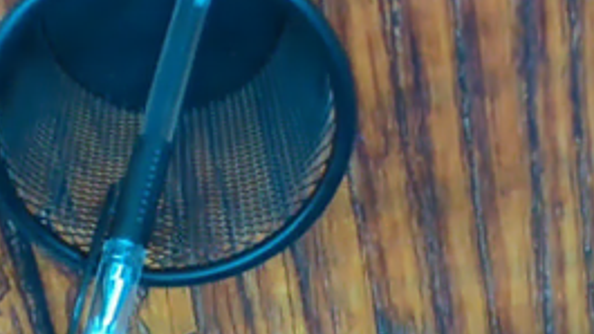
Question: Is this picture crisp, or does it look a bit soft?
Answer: It looks somewhat soft and blurry, with little fine detail.

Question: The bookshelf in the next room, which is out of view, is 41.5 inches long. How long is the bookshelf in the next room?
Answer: The bookshelf is 41.5 inches long.

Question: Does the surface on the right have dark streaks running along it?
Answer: Yes, it does.

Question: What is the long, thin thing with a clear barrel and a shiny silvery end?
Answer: It appears to be a pen.

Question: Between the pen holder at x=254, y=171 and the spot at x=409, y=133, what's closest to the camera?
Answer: the pen holder at x=254, y=171

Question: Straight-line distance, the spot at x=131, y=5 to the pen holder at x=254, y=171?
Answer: 6.4 cm

